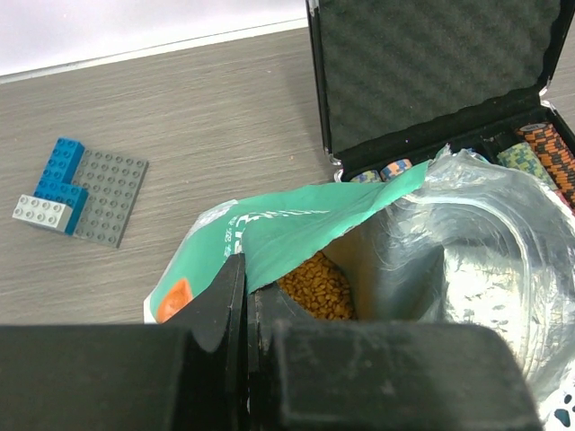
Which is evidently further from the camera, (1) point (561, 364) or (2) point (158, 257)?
(2) point (158, 257)

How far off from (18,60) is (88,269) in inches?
14.61

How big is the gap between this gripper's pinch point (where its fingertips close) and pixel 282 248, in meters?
0.027

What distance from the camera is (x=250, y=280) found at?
11.5 cm

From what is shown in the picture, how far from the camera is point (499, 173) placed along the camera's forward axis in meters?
0.172

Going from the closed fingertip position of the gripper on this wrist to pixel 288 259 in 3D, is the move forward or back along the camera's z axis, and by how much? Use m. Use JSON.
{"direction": "back", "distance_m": 0.032}

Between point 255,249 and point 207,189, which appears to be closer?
point 255,249

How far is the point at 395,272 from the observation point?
21.5cm

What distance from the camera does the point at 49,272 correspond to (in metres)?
0.482

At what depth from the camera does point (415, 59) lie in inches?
17.68

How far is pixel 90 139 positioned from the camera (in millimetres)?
545

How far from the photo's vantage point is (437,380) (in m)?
0.032

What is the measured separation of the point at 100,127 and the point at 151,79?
0.107 m

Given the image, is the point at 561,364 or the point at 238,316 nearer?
the point at 238,316

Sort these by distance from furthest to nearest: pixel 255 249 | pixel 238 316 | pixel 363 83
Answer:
pixel 363 83 → pixel 255 249 → pixel 238 316

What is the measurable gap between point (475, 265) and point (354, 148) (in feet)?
1.069

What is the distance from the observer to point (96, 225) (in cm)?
49.4

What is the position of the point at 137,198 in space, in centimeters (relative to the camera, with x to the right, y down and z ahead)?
(-20.7, -2.3, 51.6)

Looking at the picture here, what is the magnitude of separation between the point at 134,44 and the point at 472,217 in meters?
0.601

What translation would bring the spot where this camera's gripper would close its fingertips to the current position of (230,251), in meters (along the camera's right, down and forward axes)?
(-0.006, -0.004, 0.006)

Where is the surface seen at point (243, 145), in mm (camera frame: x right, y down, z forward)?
(-62, -99, 545)

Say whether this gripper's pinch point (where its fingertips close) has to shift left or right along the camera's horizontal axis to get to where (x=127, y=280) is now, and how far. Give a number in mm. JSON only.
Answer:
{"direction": "left", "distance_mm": 189}

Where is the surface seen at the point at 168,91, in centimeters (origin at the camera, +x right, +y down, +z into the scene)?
(-18.1, -18.8, 57.2)

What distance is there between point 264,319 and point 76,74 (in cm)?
64.2

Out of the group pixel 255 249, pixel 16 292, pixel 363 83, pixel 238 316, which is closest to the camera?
pixel 238 316

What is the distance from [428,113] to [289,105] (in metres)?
0.186

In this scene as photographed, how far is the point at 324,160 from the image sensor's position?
0.539m
